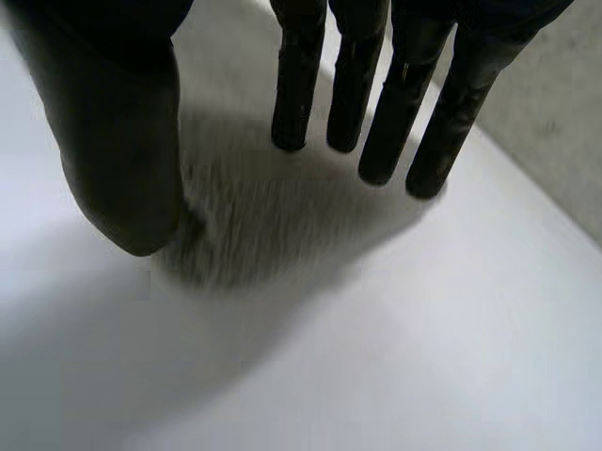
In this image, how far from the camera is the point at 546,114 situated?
1.907ft

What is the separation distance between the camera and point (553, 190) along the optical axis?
59.9 centimetres

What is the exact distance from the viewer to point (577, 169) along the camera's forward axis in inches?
22.58

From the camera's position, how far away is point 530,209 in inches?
20.84

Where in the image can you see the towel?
[255, 225]

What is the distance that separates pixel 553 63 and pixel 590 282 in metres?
0.34

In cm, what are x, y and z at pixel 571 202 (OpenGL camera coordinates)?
(43.9, 3.2, -58.8)

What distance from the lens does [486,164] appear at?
1.779ft

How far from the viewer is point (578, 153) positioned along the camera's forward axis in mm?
567

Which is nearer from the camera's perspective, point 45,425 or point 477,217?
point 45,425

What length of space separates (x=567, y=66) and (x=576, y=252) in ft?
0.92

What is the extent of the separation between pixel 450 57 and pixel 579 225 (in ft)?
1.15

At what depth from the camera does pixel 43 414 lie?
141 millimetres

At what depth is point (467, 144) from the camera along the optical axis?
556 mm

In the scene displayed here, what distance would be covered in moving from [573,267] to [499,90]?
31.6cm

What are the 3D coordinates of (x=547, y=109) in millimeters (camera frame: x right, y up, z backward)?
(394, 178, -578)
